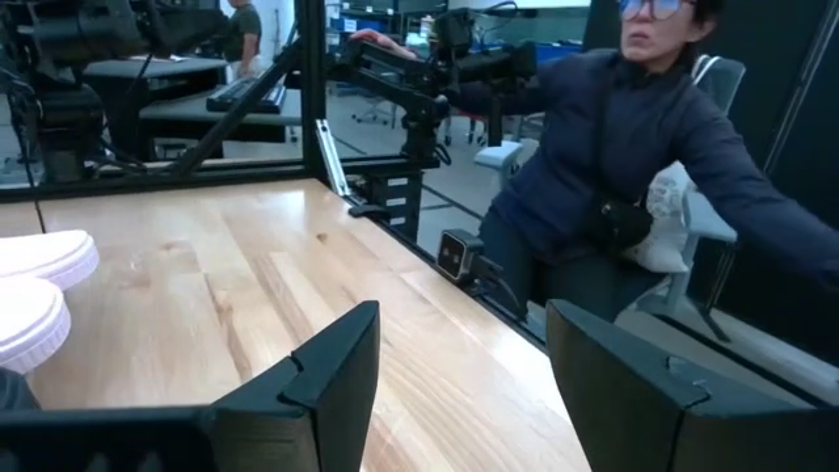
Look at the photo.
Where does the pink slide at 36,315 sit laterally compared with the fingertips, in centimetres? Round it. Around 24 centimetres left.
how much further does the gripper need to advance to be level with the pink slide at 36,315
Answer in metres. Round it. Roughly 0.12 metres.
